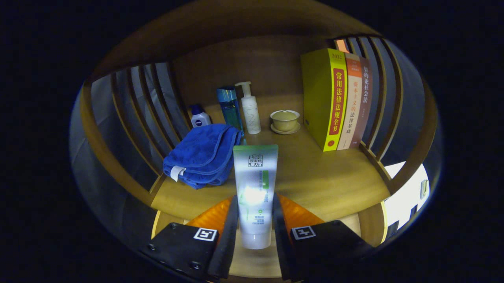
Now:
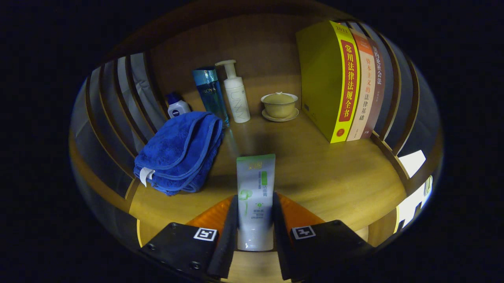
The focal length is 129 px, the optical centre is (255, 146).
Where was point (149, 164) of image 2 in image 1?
[181, 163]
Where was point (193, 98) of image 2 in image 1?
[213, 111]
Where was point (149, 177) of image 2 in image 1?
[180, 173]
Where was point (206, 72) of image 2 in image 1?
[227, 91]
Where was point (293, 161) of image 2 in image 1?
[293, 164]
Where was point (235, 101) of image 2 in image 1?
[250, 116]
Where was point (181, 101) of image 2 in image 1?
[203, 113]
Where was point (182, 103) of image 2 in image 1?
[204, 115]
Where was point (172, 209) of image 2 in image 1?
[199, 199]
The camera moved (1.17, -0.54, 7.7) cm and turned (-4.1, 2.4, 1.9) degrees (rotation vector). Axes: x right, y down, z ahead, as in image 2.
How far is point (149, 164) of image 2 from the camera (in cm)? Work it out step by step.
Match in image 1: (181, 163)
Lens distortion: too large to triangulate
Estimated depth ≈ 16.0 cm
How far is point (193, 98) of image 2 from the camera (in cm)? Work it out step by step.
Match in image 1: (213, 111)
Lens distortion: too large to triangulate
Estimated depth ≈ 29.4 cm
